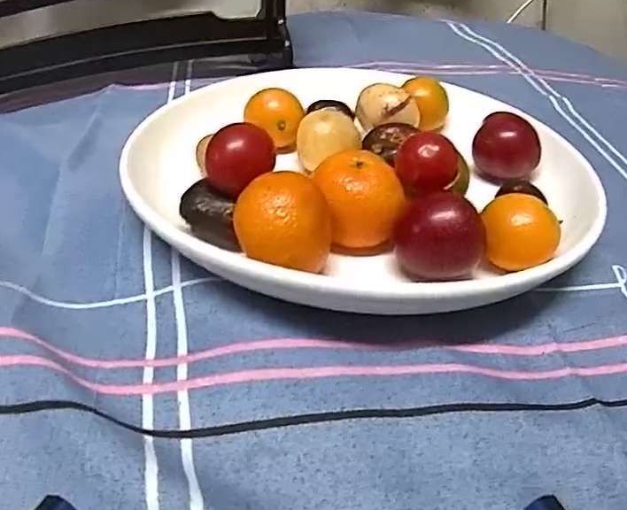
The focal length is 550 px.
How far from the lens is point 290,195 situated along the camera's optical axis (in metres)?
0.205

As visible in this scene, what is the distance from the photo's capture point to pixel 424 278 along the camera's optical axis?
22.9 cm

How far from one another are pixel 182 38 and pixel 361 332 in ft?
1.073

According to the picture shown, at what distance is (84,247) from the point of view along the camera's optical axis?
256 mm

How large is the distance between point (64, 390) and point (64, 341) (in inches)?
1.42

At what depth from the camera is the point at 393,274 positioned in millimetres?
236

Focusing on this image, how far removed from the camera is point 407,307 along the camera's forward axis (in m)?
0.193

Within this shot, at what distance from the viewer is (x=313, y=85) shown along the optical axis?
376 mm

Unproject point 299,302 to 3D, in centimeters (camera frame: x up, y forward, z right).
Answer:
(-1.8, 20.2, -0.5)

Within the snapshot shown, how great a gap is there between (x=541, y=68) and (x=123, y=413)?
19.00 inches

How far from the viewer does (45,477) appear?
0.497ft

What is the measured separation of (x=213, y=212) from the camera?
0.234 meters

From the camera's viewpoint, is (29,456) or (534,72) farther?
(534,72)

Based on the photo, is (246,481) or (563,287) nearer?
(246,481)

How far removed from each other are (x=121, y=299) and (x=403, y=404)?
13.0 cm

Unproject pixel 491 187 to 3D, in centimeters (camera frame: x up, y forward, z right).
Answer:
(4.2, 30.9, 10.5)

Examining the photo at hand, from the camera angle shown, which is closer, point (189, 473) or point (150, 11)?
point (189, 473)

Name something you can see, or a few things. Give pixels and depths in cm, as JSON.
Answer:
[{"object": "white oval plate", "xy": [577, 243], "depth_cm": 21.3}]
